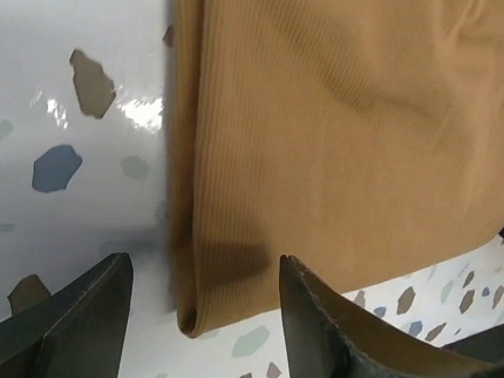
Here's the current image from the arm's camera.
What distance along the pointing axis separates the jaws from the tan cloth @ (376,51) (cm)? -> 5.0 cm
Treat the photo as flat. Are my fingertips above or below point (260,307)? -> above
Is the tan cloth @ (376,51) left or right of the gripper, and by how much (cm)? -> 5.6 cm right
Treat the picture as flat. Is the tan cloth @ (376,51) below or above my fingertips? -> above
